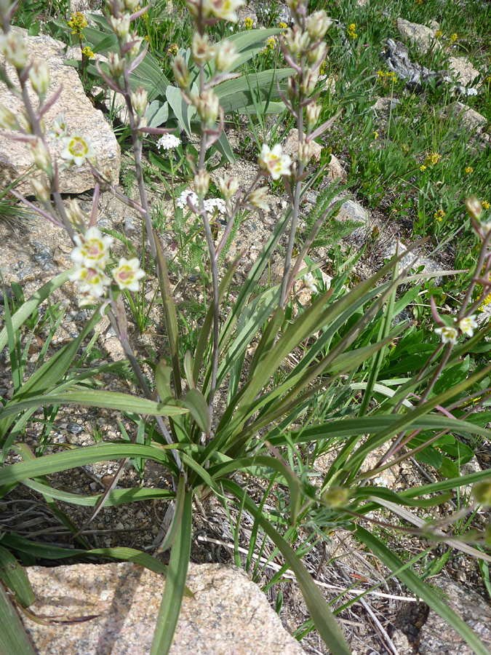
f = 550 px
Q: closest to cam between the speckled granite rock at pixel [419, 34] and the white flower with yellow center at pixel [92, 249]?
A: white flower with yellow center
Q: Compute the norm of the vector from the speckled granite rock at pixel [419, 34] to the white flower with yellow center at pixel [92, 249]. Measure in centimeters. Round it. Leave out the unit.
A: 117
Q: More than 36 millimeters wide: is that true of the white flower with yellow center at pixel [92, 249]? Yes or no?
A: No.
